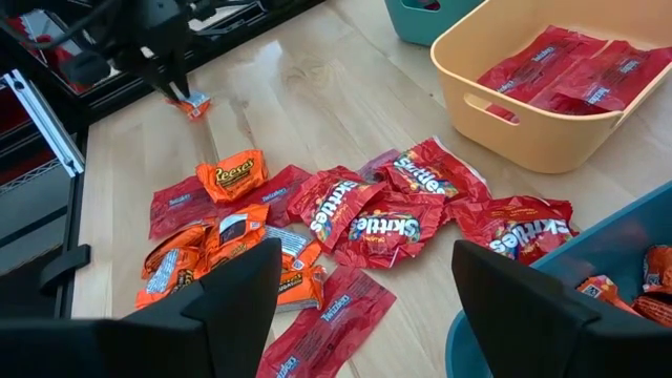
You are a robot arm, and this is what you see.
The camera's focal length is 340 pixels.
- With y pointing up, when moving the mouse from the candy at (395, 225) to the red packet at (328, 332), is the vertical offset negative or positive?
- negative
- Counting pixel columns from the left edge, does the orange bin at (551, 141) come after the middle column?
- yes
